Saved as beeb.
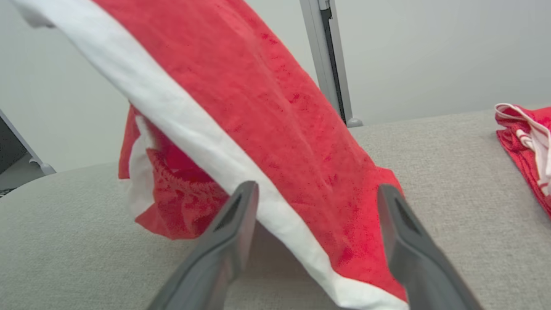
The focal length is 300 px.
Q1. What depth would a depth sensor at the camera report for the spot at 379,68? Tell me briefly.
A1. Approximately 65.0 cm.

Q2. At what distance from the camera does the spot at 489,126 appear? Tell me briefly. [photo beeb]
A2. The depth is 33.4 cm.

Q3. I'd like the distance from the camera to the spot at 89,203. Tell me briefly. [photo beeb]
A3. Maybe 44.6 cm.

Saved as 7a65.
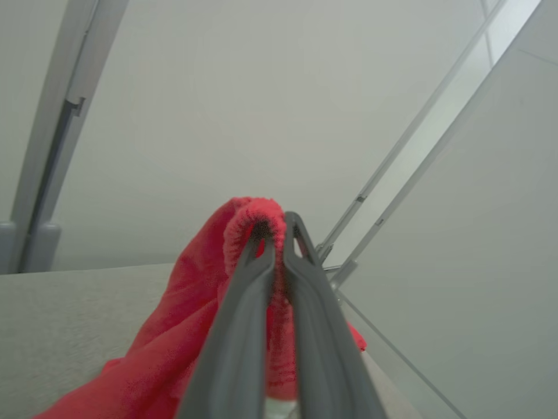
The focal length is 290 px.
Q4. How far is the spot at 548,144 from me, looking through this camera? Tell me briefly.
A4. Its depth is about 68.5 cm.

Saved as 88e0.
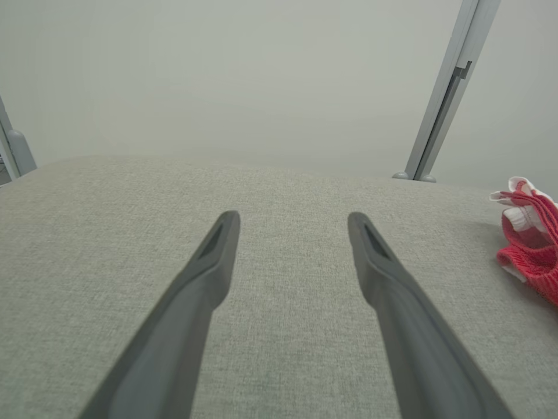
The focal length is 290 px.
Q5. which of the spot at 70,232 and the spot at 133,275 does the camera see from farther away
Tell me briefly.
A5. The spot at 70,232, by depth.

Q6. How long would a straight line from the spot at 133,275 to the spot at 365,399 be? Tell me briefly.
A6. About 17.8 cm.

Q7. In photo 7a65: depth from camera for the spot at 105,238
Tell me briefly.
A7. It's roughly 64.9 cm from the lens.

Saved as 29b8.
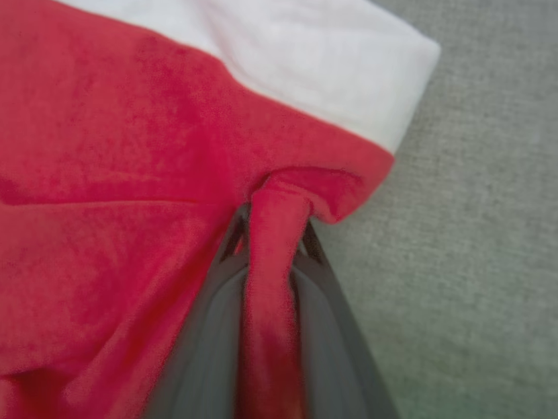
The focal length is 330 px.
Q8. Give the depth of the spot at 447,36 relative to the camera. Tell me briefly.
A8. 11.0 cm.

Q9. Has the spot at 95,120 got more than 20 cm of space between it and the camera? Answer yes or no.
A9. No.

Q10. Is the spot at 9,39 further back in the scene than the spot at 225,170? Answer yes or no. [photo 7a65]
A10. No.

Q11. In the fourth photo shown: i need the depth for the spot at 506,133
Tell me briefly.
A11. It's 10.1 cm away.

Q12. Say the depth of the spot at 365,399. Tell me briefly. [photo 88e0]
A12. Its depth is about 15.4 cm.

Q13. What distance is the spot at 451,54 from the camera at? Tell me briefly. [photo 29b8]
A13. Depth: 10.8 cm.

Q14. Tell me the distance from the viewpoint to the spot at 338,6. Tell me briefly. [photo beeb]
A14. Maybe 61.4 cm.

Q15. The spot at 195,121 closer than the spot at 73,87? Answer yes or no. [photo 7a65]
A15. No.

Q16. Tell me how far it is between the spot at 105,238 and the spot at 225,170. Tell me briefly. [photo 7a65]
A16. Somewhere around 31.0 cm.

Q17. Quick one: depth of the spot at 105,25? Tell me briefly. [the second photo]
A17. The depth is 39.2 cm.

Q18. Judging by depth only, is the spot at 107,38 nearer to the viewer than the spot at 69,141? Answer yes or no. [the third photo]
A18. Yes.

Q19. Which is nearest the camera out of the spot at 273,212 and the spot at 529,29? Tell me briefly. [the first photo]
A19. The spot at 273,212.

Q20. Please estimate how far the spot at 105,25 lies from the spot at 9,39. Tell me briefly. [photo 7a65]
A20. That's roughly 12.6 cm.

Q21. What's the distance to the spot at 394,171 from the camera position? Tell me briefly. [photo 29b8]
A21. 10.4 cm.

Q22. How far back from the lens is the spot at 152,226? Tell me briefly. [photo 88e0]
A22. The depth is 27.1 cm.

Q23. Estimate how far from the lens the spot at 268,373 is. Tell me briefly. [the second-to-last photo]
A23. Somewhere near 16.4 cm.

